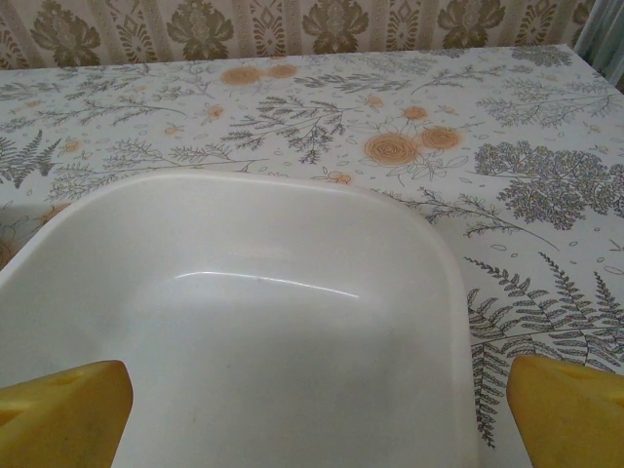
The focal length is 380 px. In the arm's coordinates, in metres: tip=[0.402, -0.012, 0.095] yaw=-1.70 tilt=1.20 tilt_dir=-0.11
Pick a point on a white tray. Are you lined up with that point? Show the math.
White tray: pixel (283, 317)
Where the gripper would land if lowered straight down: (326, 461)
Offset right in the picture ≈ -0.019 m
Offset up in the picture ≈ 0.064 m
Picture right, in the arm's axes = (cos(yaw), sin(yaw)) = (cos(-1.70), sin(-1.70)) = (-0.129, -0.992)
Picture up, in the arm's axes = (-sin(yaw), cos(yaw)) = (0.992, -0.129)
Move = offset right × picture right + offset up × picture up = -0.019 × (-0.129, -0.992) + 0.064 × (0.992, -0.129) = (0.066, 0.011) m
Target = tip + move = (0.402, -0.012) + (0.066, 0.011) = (0.468, -0.001) m
Distance to move = √(0.066² + 0.011²) = 0.067 m
Lined up (within 0.02 m)? 0.067 ≥ 0.02, so no
